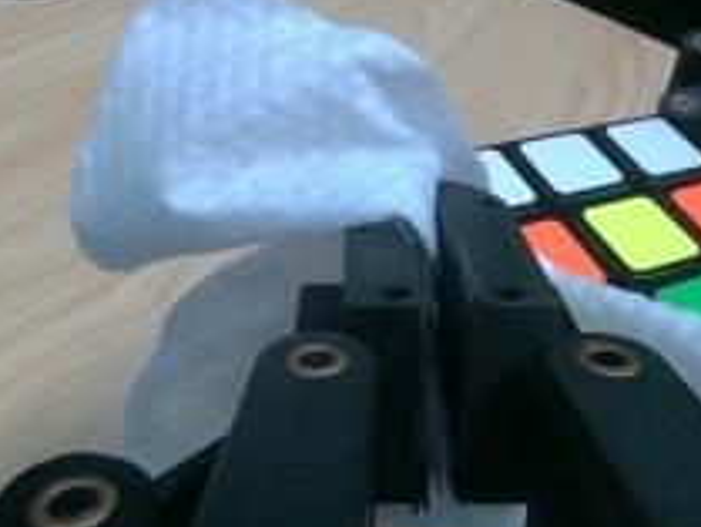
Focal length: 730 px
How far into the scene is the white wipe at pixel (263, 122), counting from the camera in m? About 0.104 m.
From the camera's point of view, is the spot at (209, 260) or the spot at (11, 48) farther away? The spot at (11, 48).
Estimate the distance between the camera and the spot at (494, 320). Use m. About 0.076 m.
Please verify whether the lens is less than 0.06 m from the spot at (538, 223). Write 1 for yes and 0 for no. 0
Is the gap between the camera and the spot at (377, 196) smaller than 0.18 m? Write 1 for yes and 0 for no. 1
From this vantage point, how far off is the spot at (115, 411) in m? About 0.216 m.
